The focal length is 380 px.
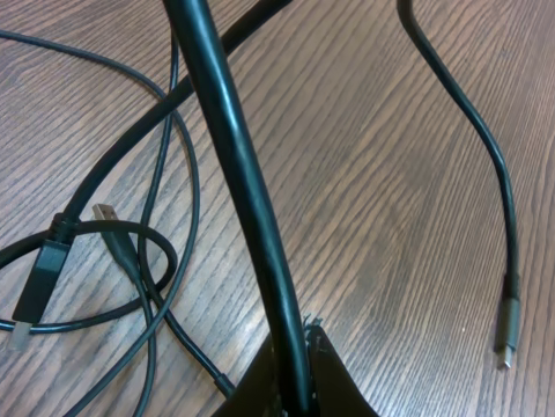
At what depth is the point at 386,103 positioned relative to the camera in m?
0.321

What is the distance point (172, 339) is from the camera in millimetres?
217

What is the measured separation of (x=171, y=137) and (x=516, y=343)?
0.294 m

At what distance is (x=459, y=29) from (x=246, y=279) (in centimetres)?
35.0

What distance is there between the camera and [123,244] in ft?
0.735

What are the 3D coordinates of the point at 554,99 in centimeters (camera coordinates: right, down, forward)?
(30.3, -12.0, 38.8)

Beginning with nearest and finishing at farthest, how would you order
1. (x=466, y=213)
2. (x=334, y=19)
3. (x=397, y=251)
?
(x=397, y=251) → (x=466, y=213) → (x=334, y=19)

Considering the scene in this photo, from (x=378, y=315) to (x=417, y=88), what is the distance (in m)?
0.211

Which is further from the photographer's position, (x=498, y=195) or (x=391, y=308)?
(x=498, y=195)

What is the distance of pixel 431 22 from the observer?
0.377 m

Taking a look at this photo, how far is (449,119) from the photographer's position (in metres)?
0.334

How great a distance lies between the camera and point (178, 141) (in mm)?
261

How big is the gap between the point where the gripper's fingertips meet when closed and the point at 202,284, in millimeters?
146

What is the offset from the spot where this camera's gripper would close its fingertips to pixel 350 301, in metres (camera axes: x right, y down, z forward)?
(0.044, 0.029, 0.156)

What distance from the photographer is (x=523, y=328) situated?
0.908ft

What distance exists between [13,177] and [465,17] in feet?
1.442

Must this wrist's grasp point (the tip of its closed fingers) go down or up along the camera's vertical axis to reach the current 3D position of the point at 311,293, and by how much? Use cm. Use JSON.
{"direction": "down", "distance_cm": 2.2}

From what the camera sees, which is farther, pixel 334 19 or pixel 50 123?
pixel 334 19

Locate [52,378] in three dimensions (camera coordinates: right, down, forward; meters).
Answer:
(-0.114, 0.086, 0.198)

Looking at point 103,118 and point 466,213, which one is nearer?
point 103,118

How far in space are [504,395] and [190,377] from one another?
0.712 feet

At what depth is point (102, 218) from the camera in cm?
23.1

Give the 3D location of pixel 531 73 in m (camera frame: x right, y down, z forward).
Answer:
(0.279, -0.149, 0.392)

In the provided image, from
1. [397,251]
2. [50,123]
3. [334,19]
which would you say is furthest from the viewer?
[334,19]

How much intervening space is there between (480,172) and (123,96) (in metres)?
0.294

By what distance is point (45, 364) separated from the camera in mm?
199

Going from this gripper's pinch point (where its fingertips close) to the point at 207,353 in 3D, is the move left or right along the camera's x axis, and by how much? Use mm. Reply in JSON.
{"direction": "left", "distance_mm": 46}
